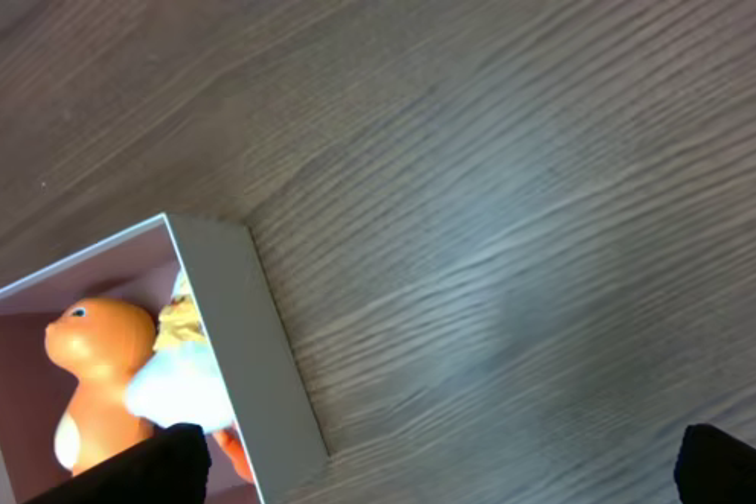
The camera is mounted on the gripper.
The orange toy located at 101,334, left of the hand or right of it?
left
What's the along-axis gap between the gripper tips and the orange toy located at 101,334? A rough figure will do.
~23 centimetres
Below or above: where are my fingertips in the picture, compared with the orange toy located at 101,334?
below
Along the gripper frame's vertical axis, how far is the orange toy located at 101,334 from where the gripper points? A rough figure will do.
11 centimetres down
